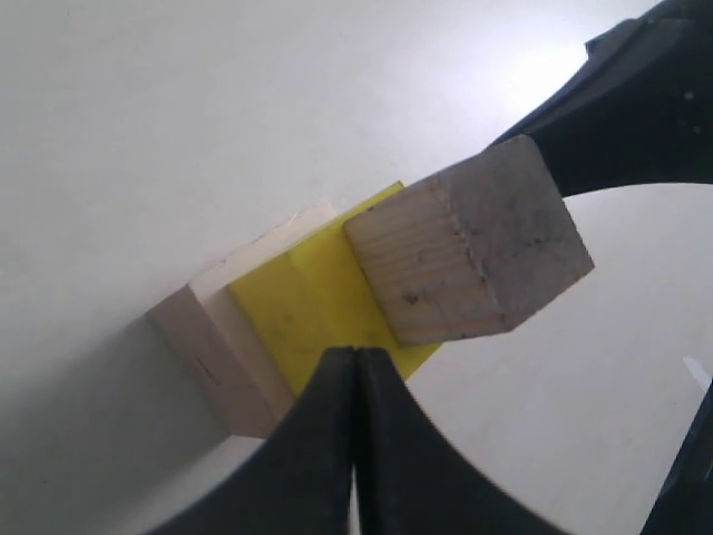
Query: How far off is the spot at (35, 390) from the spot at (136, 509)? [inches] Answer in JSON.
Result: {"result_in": 2.8}
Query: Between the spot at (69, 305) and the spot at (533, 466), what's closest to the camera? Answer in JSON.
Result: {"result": "spot at (69, 305)"}
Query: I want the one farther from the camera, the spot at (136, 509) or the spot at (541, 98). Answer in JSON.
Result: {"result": "spot at (541, 98)"}
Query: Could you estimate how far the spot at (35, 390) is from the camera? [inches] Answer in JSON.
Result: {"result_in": 9.8}
